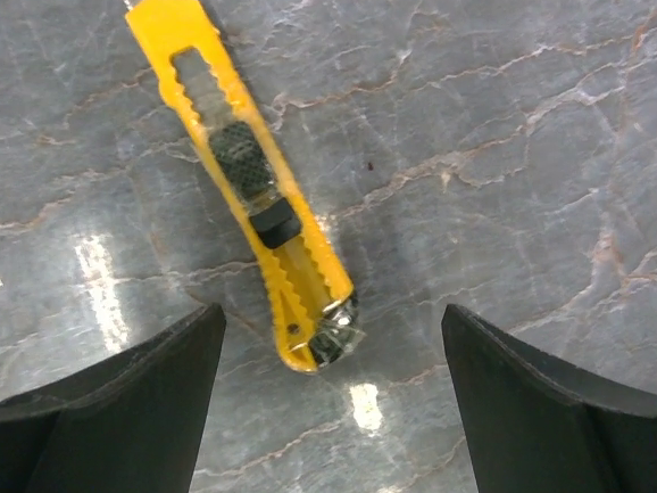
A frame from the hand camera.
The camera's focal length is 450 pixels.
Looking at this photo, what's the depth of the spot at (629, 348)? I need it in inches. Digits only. 7.1
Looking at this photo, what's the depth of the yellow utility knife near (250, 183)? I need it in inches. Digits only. 5.5
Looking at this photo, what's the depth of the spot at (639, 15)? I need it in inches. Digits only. 6.6
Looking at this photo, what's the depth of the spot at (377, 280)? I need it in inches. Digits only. 6.4
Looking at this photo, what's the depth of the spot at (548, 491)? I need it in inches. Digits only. 3.0
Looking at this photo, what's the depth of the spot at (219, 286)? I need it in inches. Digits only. 6.1
